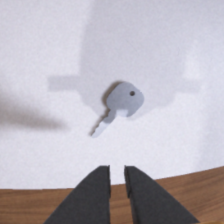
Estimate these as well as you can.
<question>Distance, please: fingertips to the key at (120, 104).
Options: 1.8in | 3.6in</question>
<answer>1.8in</answer>
